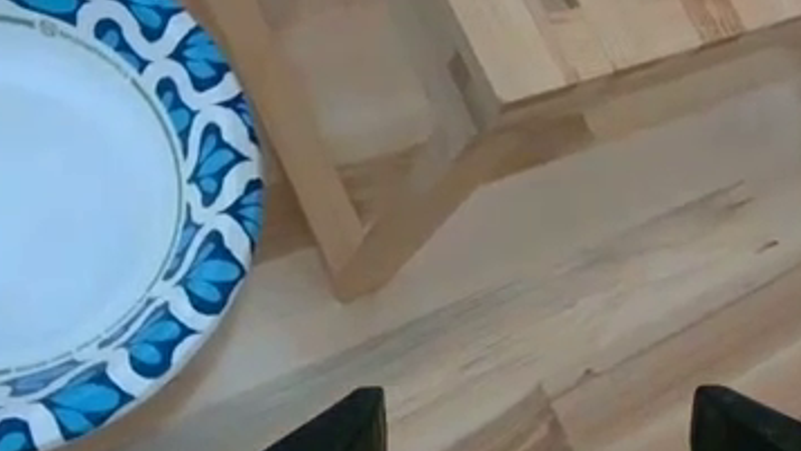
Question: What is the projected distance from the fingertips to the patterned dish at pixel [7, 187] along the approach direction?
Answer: 155 mm

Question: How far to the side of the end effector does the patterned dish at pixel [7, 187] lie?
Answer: left: 176 mm

